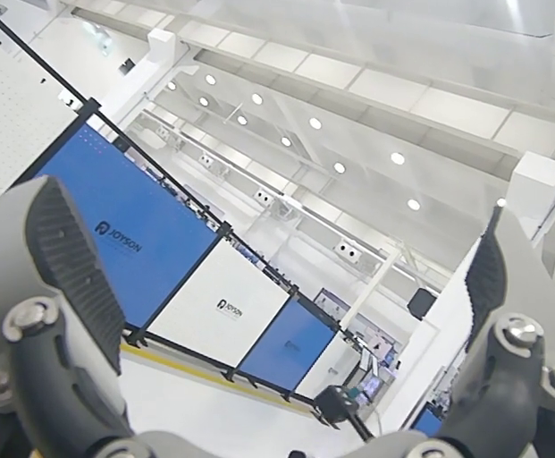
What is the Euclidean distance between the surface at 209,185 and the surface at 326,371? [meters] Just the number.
7.79
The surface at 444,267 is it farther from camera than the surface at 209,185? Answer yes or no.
no
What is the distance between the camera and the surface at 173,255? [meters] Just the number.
3.24
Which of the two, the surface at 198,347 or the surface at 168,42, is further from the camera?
surface at 168,42
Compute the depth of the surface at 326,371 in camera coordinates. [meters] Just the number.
6.00
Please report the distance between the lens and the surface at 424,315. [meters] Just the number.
8.44
